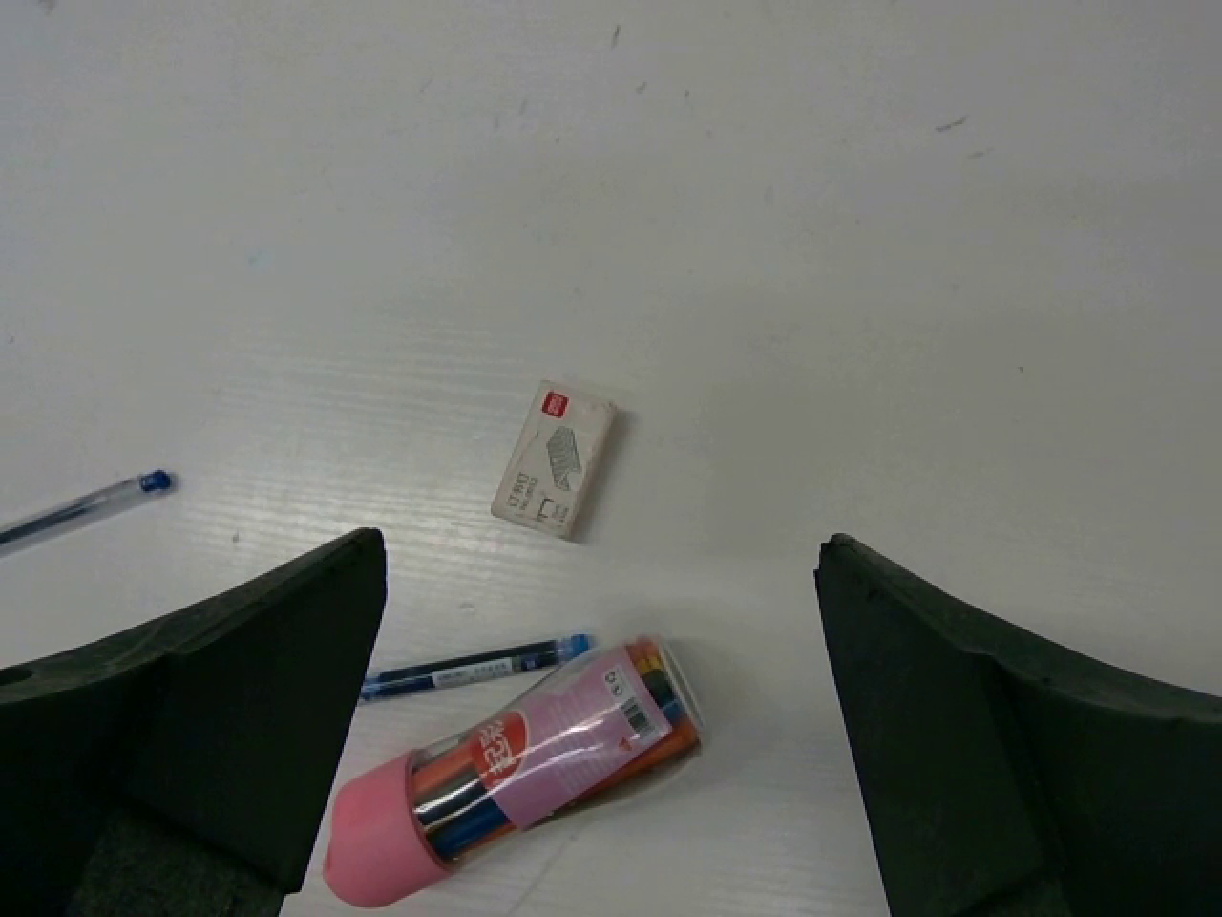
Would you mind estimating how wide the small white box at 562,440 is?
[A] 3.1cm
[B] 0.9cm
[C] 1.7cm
[A] 3.1cm
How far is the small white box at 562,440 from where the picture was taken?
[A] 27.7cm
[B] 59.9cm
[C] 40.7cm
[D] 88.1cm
[A] 27.7cm
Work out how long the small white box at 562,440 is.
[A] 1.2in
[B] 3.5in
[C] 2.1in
[C] 2.1in
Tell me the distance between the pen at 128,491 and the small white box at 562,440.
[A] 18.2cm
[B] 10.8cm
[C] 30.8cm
[A] 18.2cm
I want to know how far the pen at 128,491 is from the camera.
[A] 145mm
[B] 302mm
[B] 302mm
